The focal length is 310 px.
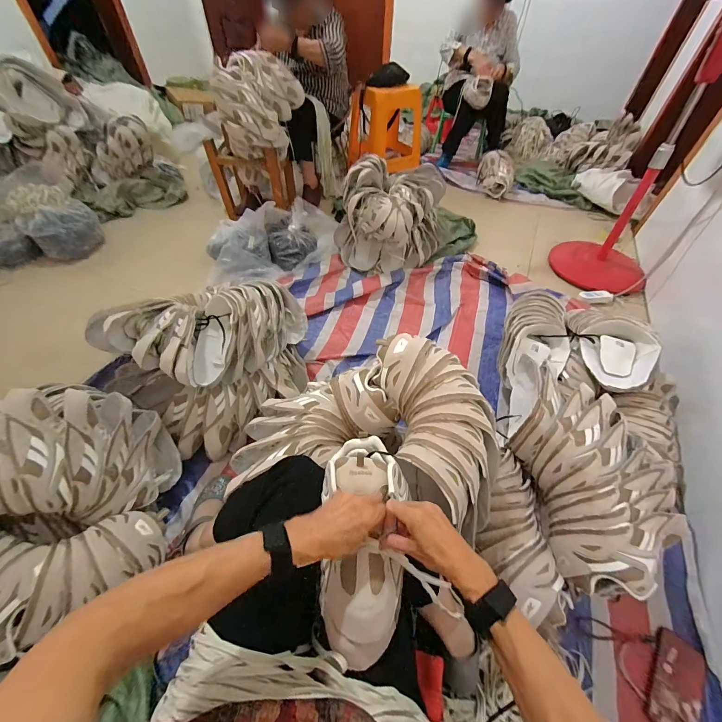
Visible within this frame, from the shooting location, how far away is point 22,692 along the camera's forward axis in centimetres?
20.0

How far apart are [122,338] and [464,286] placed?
1.186 meters

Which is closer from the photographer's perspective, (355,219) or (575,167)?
(355,219)

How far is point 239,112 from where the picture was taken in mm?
1122

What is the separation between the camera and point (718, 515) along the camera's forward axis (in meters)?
0.687

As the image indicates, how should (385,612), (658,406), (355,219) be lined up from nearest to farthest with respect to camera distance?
(385,612), (658,406), (355,219)

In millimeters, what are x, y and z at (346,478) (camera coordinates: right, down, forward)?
(-22, 173, 462)

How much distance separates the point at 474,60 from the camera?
1629 mm

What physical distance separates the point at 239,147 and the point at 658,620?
1.875m

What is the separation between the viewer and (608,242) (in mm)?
1295

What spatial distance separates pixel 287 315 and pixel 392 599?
2.546 ft

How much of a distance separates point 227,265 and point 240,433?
27.94 inches

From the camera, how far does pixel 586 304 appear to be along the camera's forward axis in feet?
4.075

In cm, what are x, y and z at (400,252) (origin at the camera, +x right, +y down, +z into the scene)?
(16.6, -46.0, 132.6)

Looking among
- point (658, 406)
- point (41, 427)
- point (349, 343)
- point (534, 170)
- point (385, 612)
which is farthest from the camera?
point (534, 170)

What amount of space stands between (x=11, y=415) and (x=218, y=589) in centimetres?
60.5

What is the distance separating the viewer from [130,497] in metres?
0.647

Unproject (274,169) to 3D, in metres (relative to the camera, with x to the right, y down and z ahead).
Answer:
(-0.376, -0.831, 1.360)

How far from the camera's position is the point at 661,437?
724 millimetres

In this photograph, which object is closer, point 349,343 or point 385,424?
point 385,424

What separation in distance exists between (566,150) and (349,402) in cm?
241.7

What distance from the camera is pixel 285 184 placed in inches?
58.78

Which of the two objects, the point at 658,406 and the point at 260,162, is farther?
the point at 260,162
